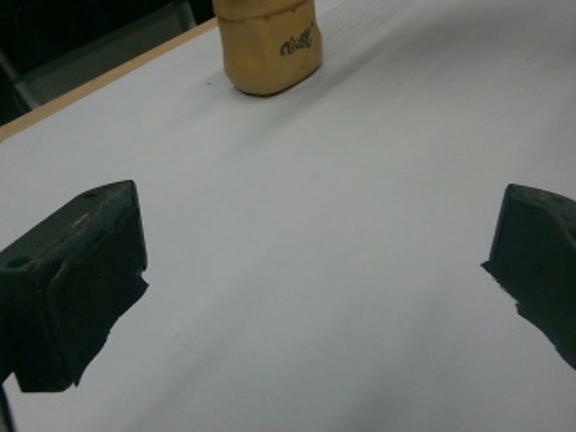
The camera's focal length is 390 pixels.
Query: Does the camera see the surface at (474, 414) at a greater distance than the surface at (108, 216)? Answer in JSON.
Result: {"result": true}
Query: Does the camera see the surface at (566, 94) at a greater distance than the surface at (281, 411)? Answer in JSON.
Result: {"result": true}
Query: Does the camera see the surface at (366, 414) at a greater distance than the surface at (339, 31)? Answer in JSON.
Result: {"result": false}
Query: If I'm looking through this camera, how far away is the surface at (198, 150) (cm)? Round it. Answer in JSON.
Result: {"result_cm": 28}
